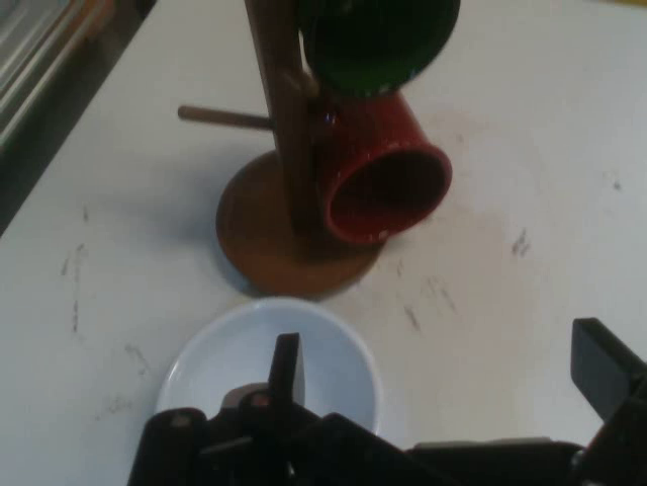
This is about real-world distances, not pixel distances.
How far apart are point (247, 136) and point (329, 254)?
0.162 m

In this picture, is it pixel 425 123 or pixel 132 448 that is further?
pixel 425 123

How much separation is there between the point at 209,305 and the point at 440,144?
253mm

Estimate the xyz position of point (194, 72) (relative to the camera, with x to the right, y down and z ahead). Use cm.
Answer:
(-13.3, -17.3, 62.6)

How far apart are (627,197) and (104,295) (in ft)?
1.453

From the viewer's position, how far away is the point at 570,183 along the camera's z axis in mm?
530

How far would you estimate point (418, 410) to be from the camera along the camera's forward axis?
44.4 cm

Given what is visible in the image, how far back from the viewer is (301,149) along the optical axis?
41.2 centimetres

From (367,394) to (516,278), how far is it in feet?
0.565

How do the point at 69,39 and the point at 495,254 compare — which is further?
the point at 69,39

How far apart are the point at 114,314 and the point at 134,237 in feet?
0.235

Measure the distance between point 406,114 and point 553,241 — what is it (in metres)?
0.172

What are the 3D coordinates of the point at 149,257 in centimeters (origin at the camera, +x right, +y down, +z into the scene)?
(-14.9, 1.3, 52.1)

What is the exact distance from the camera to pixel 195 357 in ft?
1.367

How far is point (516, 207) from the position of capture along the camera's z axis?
522 mm

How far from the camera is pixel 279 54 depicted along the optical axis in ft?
1.129

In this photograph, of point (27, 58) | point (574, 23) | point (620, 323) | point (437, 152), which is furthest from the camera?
point (27, 58)

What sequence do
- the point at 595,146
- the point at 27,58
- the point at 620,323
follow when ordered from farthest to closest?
the point at 27,58 > the point at 595,146 > the point at 620,323

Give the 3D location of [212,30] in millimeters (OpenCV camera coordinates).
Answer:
(-119, -224, 654)

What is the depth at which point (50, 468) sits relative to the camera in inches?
17.31

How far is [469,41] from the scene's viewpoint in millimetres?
623

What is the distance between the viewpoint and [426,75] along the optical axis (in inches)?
23.80

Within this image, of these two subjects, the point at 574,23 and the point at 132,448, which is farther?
the point at 574,23
